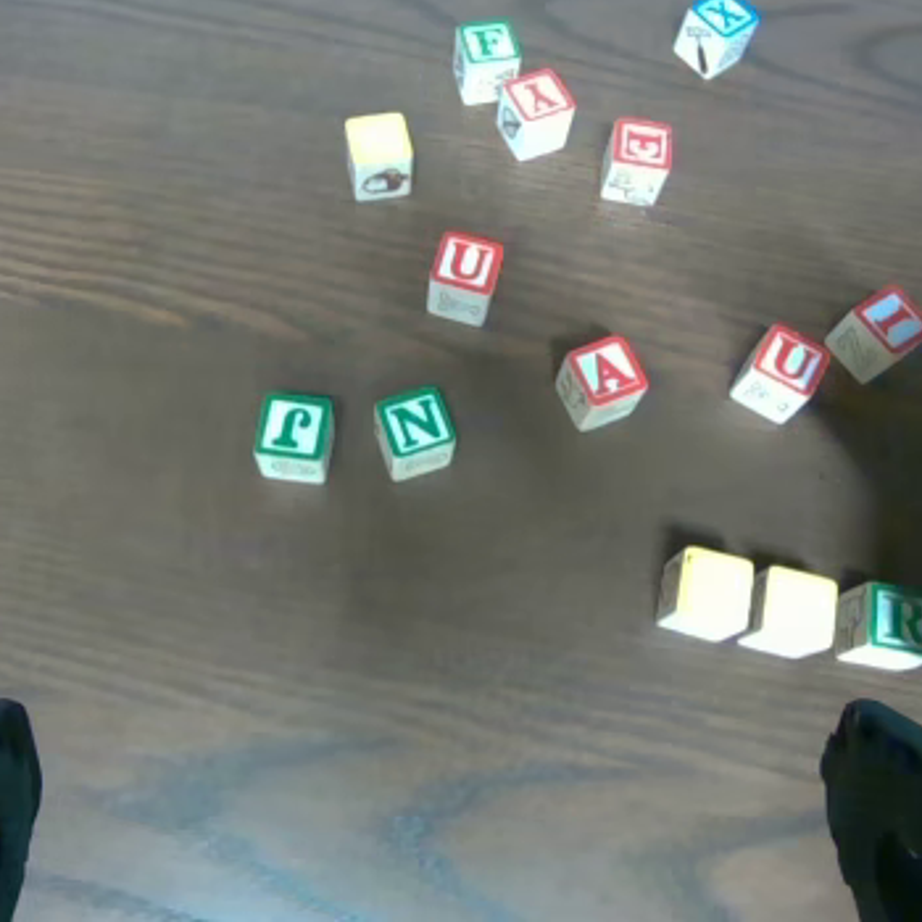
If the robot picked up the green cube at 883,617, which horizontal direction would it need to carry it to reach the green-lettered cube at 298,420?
left
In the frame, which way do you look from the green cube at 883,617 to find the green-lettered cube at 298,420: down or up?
up
